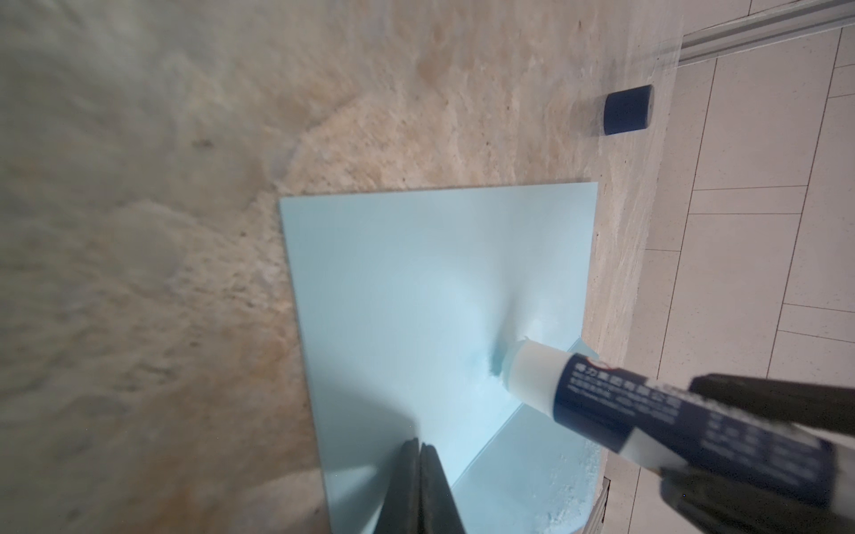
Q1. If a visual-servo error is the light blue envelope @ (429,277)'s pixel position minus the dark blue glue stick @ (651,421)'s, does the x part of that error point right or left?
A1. left

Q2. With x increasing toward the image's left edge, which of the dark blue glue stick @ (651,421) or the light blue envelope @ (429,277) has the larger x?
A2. the light blue envelope

